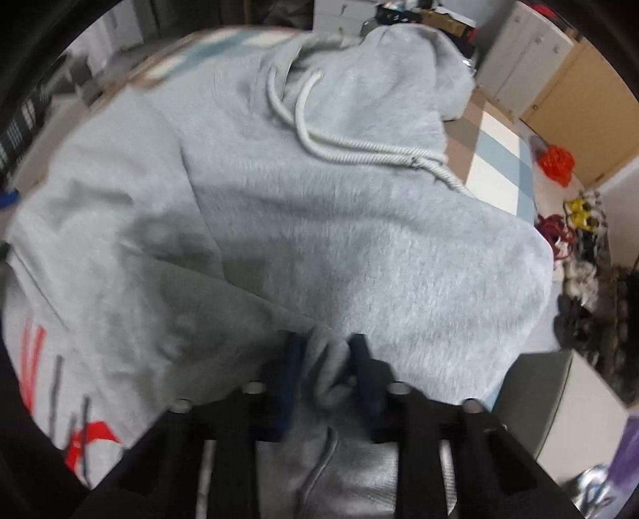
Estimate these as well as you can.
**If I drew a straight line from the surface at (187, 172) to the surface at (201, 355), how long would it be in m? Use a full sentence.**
The real-world distance between the surface at (187, 172) and the surface at (201, 355) is approximately 0.114 m.

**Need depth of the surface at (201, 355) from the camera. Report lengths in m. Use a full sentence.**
The camera is separated from the surface at (201, 355) by 0.101 m.

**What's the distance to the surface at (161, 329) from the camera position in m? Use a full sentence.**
The picture puts the surface at (161, 329) at a depth of 0.101 m.

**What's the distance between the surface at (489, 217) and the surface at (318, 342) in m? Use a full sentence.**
The distance from the surface at (489, 217) to the surface at (318, 342) is 0.110 m.

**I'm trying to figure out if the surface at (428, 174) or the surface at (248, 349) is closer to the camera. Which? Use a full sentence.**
Of the two, the surface at (428, 174) and the surface at (248, 349), the one nearest the camera is the surface at (248, 349).

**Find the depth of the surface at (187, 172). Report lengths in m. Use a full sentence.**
The range from the camera to the surface at (187, 172) is 0.132 m.

